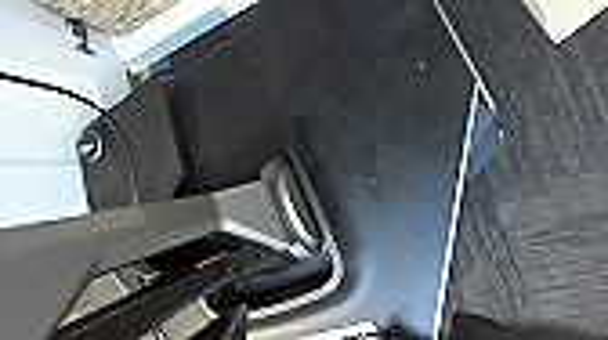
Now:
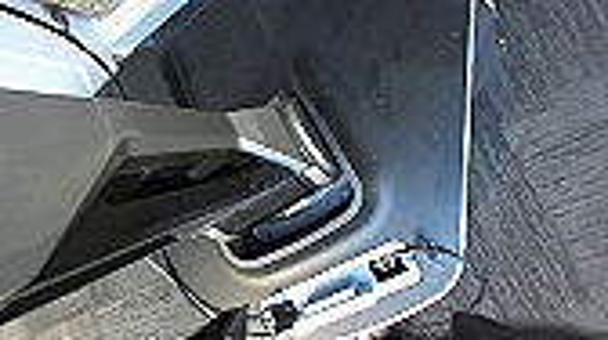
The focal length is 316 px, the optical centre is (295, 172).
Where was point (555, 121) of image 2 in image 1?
[549, 207]
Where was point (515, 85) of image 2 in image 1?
[514, 165]
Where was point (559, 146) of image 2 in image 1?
[549, 232]
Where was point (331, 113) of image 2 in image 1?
[323, 183]
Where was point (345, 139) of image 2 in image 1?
[333, 212]
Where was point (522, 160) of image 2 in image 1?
[512, 240]
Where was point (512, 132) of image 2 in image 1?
[505, 210]
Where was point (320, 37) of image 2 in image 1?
[324, 106]
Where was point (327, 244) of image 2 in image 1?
[302, 311]
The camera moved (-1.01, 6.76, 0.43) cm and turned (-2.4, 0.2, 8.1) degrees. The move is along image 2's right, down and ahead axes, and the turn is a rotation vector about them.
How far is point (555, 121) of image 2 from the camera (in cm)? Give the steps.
Same point in image 1: (549, 207)
Lens distortion: small
With the camera's turn undone = (549, 207) rotated by (2.4, -0.2, -8.1) degrees = (548, 158)
Disparity in y = 158 - 121 = 37 px
Pixels from centre = 158 - 172 = -14 px
Depth = (focal length * move down - pixels from centre * move ahead) / disparity = (316 * 6.76 - (-14) * 0.43) / 37 = (2136.16 - (-6.02)) / 37 = 2142.18 / 37 = 57.9 cm
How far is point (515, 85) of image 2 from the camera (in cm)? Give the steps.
Same point in image 1: (514, 165)
Lens distortion: small
With the camera's turn undone = (514, 165) rotated by (2.4, -0.2, -8.1) degrees = (509, 121)
Disparity in y = 121 - 85 = 36 px
Pixels from centre = 121 - 172 = -51 px
Depth = (focal length * move down - pixels from centre * move ahead) / disparity = (316 * 6.76 - (-51) * 0.43) / 36 = (2136.16 - (-21.93)) / 36 = 2158.09 / 36 = 59.9 cm
